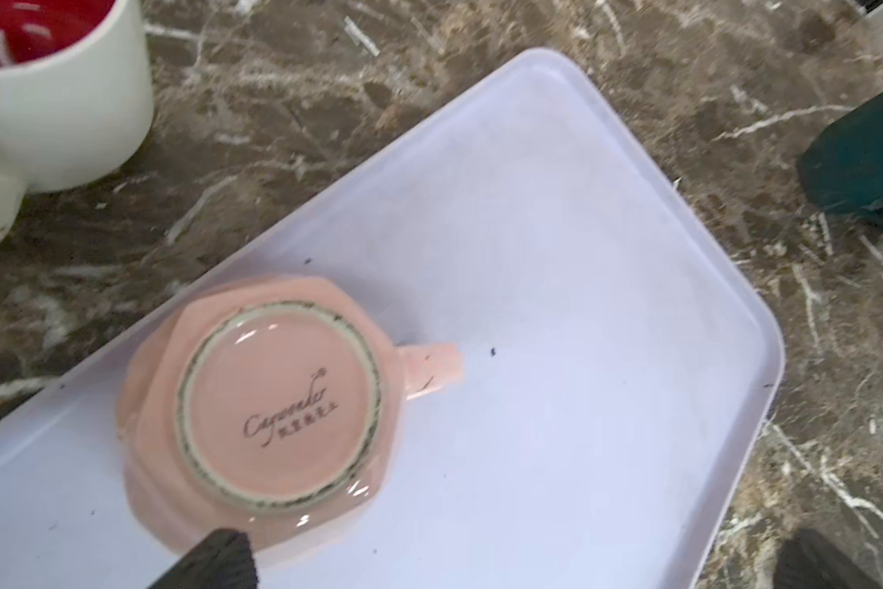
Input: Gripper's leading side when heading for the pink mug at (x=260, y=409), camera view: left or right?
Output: left
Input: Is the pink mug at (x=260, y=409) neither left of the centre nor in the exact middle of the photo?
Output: no
